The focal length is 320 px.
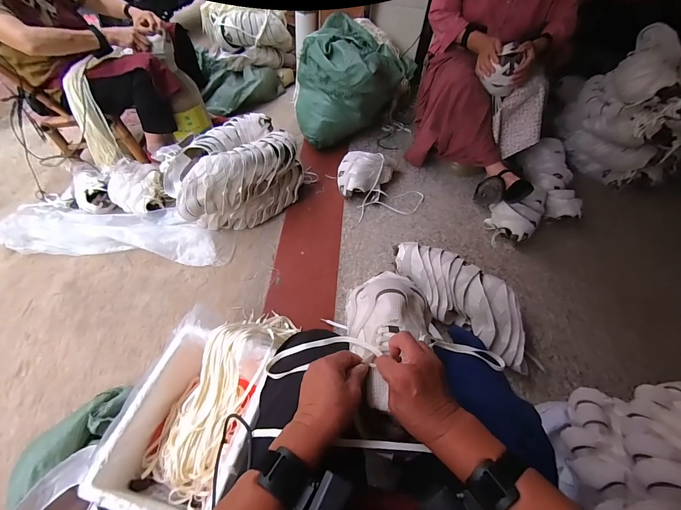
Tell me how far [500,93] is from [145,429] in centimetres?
150.4

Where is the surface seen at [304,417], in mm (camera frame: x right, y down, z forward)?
(-39, 179, 352)

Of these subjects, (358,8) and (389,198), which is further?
(358,8)

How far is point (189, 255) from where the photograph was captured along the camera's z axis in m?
1.095

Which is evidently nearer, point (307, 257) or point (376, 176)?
point (307, 257)

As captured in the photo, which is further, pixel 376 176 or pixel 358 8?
pixel 358 8

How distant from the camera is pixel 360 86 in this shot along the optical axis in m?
1.197

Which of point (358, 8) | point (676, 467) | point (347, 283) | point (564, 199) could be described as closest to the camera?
point (676, 467)

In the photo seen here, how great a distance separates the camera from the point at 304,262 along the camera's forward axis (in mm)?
1061

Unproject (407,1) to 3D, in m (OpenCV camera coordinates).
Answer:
(0.321, -1.218, 1.496)

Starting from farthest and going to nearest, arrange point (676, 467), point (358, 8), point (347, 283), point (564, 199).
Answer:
point (358, 8)
point (564, 199)
point (347, 283)
point (676, 467)

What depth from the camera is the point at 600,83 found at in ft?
4.179

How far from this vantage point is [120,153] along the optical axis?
4.476 ft

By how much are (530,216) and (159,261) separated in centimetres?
130.4

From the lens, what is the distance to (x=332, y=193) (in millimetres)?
1248

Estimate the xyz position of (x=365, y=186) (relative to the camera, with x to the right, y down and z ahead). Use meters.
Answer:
(0.098, -0.261, 1.207)

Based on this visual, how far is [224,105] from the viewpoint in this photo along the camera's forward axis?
168.1 cm

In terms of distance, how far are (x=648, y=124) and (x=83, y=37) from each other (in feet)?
6.646

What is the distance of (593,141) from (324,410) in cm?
161.7

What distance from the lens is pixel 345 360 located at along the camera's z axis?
15.72 inches

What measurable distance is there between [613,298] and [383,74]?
1137 mm

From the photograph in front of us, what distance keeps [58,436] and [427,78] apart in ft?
5.218

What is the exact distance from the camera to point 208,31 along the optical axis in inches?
65.57
